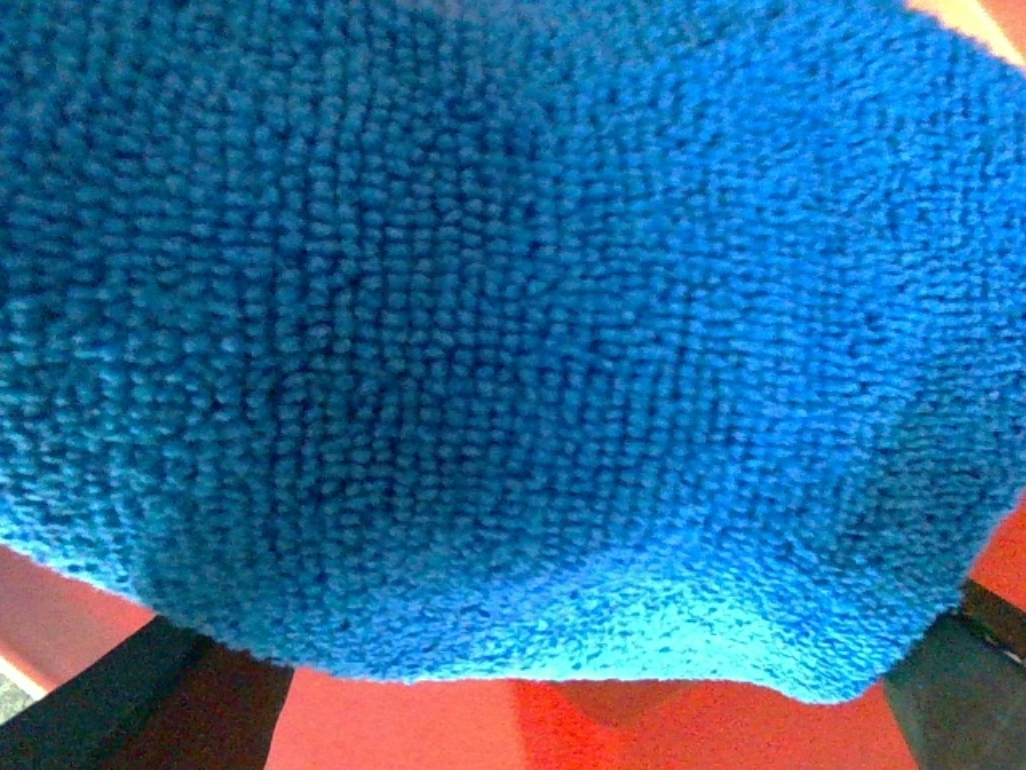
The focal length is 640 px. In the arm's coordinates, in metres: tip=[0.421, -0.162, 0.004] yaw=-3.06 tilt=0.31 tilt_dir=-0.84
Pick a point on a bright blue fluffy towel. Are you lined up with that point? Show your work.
Bright blue fluffy towel: pixel (481, 321)
Going straight down, the gripper lands at: (564, 536)
Error right in the picture ≈ -0.006 m
Error up in the picture ≈ 0.039 m
Picture right, in the arm's axes = (cos(yaw), sin(yaw)) = (cos(-3.06), sin(-3.06)) = (-0.997, -0.082)
Picture up, in the arm's axes = (-sin(yaw), cos(yaw)) = (0.082, -0.997)
Move = error right × picture right + error up × picture up = -0.006 × (-0.997, -0.082) + 0.039 × (0.082, -0.997) = (0.009, -0.038) m
Target = tip + move = (0.421, -0.162) + (0.009, -0.038) = (0.430, -0.200) m
Distance to move = √(0.009² + (-0.038)²) = 0.039 m
Lined up (within 0.02 m)? 0.039 ≥ 0.02, so no
